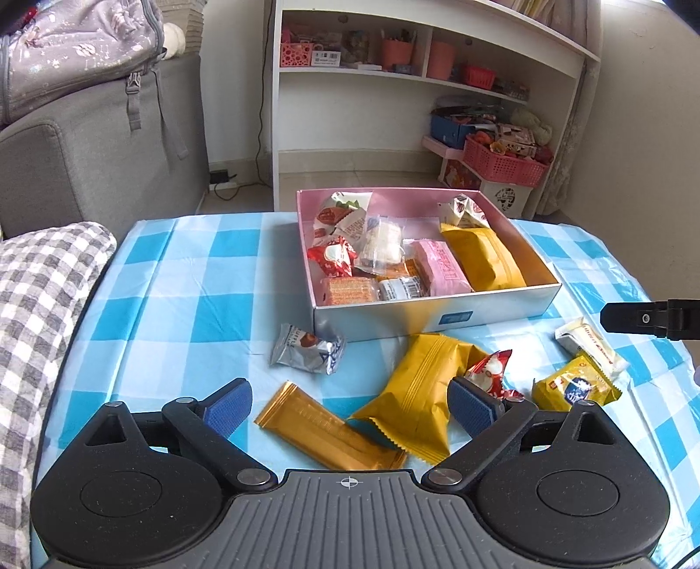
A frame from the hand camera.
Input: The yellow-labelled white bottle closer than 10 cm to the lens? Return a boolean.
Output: Can't see any yellow-labelled white bottle.
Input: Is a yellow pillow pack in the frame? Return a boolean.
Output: True
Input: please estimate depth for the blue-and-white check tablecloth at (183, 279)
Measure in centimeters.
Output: 30.4
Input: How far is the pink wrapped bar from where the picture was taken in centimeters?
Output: 30.5
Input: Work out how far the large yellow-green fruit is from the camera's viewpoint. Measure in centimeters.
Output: Large yellow-green fruit not visible.
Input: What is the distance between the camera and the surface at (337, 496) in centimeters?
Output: 5.5
